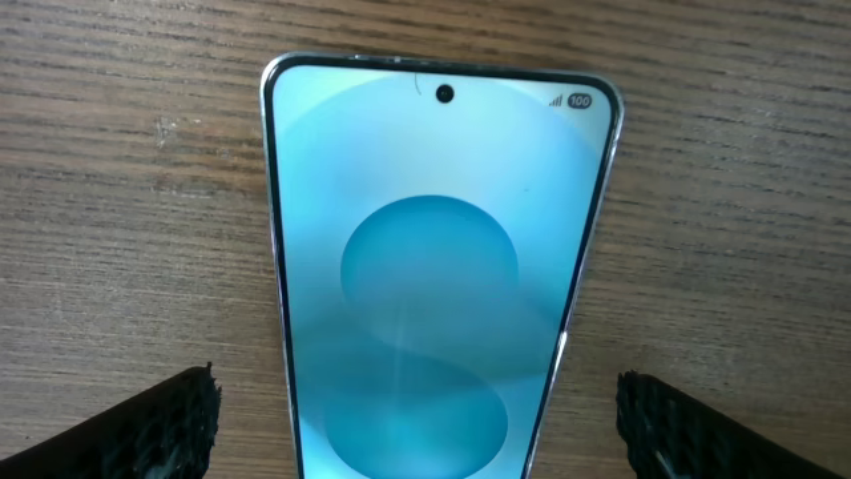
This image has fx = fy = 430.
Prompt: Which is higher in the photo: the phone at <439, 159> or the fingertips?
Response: The phone at <439, 159>

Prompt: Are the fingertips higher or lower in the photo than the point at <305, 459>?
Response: Higher

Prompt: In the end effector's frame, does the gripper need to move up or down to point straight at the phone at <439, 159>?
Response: up

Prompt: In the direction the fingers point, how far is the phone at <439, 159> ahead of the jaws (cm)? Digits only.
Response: 1.8

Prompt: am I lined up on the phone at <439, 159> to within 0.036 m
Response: No

